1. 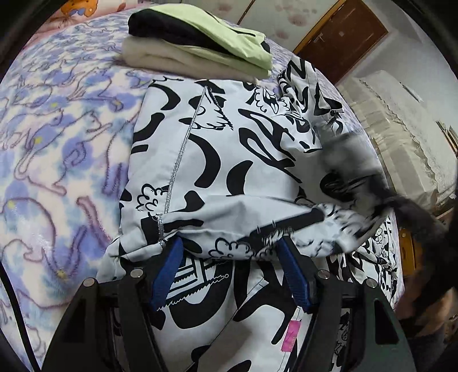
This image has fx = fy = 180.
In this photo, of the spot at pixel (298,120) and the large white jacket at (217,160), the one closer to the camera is the large white jacket at (217,160).
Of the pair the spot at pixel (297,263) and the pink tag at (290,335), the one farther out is the pink tag at (290,335).
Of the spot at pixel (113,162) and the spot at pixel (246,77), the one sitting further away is the spot at pixel (246,77).
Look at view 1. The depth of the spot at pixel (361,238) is 12.7 centimetres.
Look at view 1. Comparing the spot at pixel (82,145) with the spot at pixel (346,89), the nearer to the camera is the spot at pixel (82,145).
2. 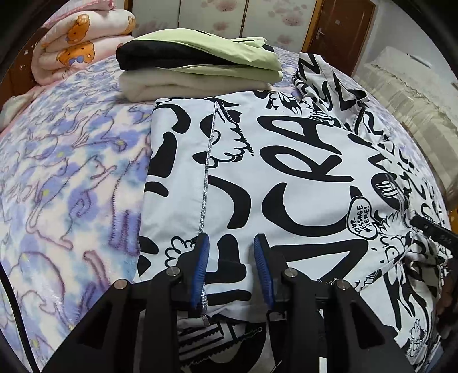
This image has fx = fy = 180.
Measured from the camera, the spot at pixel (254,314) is 8.8 centimetres away.
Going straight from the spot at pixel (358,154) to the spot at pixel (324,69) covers 25.4 centimetres.
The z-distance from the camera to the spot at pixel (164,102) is 17.3 centimetres.
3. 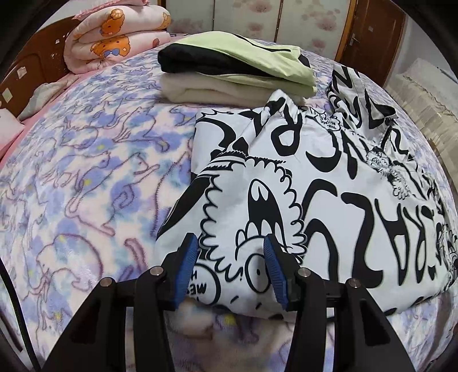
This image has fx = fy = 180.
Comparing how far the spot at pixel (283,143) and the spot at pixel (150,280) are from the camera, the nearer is the spot at pixel (150,280).
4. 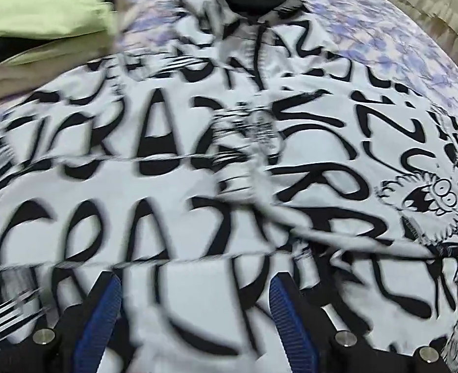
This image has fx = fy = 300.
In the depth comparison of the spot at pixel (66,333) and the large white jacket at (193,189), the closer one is the spot at pixel (66,333).
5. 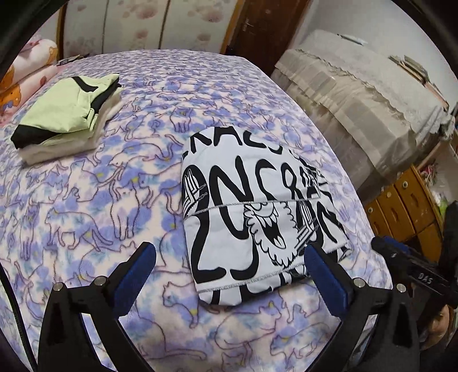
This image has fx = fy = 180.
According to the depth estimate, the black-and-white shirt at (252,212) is 24.8 centimetres from the camera.
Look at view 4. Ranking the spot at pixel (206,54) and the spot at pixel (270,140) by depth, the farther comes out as the spot at pixel (206,54).
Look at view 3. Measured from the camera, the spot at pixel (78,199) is 15.5 centimetres away.
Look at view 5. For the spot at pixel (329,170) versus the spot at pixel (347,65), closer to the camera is the spot at pixel (329,170).
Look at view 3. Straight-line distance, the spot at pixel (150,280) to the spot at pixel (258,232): 8.9 centimetres.
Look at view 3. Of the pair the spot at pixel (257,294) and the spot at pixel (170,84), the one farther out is the spot at pixel (170,84).
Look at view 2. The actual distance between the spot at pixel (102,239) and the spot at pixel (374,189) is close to 27.7 centimetres.
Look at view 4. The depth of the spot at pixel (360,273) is 24.0 centimetres.
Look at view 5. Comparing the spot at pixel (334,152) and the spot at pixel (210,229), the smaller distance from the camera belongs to the spot at pixel (210,229).
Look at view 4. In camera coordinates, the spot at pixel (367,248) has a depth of 24.1 centimetres.
